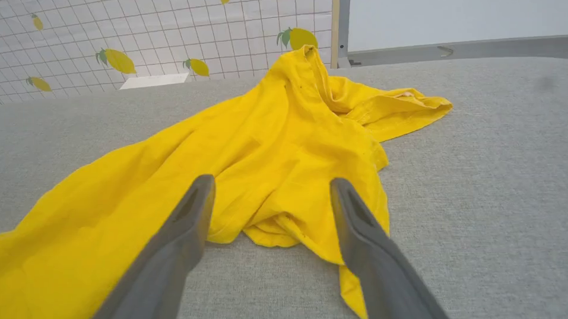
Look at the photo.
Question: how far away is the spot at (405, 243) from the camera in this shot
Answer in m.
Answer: Roughly 0.21 meters from the viewpoint.

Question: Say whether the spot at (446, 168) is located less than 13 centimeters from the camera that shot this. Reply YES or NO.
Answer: NO

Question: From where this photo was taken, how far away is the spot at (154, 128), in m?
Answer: Estimated at 0.34 meters.

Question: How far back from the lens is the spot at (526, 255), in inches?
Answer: It's 8 inches away.

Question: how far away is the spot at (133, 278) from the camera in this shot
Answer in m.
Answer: Roughly 0.06 meters.

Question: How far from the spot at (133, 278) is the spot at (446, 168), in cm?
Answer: roughly 26 centimeters

